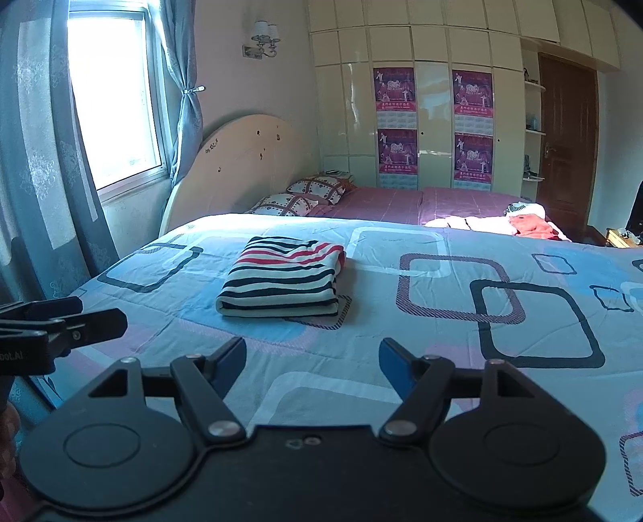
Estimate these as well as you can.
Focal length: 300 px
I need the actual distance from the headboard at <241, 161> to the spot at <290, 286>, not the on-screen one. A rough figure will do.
approx. 1456 millimeters
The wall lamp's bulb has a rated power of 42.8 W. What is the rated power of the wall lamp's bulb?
42.8 W
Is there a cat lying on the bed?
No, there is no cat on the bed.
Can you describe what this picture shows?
A black gripper faces a bed with a patterned cover and a folded striped cloth on it, in a bedroom with a window, curtains and tall cabinets.
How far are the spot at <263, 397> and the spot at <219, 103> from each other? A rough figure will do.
approx. 1756 millimeters
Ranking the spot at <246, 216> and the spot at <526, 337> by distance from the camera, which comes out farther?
the spot at <246, 216>
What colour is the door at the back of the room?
The door is dark brown.
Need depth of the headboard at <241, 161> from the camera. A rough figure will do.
approx. 1725 millimeters
